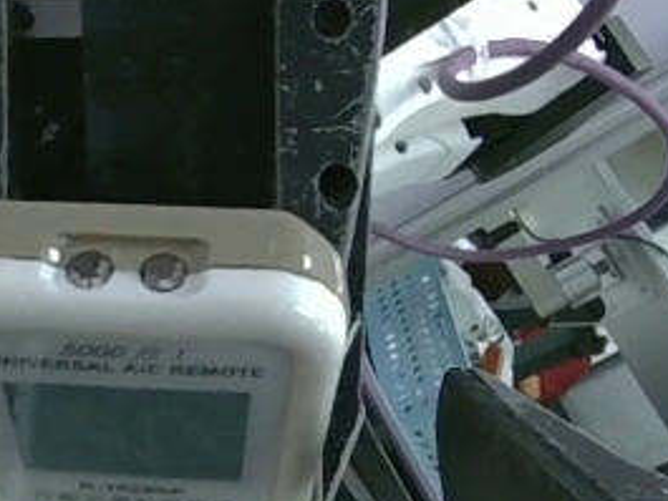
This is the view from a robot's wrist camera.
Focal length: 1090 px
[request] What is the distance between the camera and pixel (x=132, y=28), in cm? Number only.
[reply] 22.5
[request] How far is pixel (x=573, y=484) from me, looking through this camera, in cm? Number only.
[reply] 10.9
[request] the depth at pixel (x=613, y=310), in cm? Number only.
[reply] 111.6
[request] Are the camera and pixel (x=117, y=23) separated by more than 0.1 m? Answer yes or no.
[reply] Yes
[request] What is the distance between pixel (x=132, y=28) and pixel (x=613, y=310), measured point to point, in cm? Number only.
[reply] 94.9
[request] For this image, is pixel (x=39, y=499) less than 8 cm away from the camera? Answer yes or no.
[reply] No
